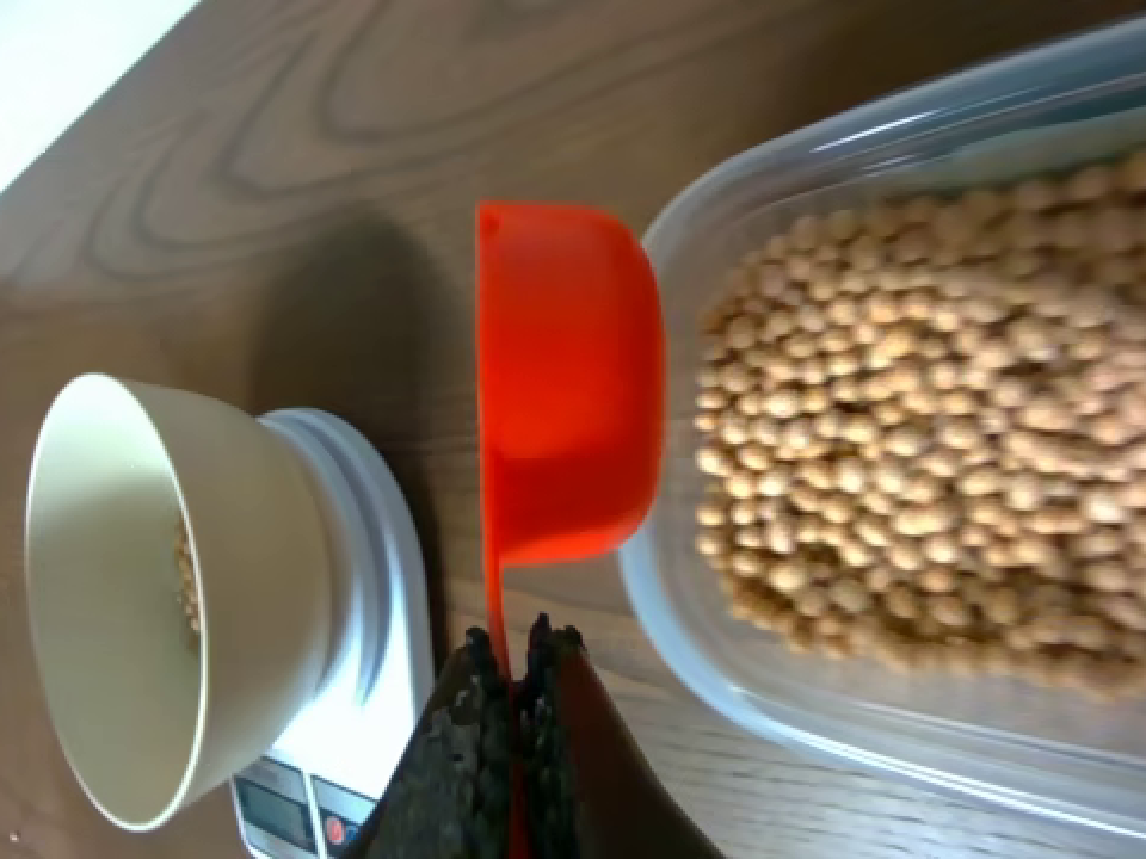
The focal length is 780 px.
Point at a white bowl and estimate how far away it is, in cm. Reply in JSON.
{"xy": [165, 712], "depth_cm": 33.4}
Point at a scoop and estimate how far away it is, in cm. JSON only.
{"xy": [569, 320], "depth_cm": 10.1}
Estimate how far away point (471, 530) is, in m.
0.30
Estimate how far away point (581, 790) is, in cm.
6.1
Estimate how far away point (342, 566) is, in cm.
28.7
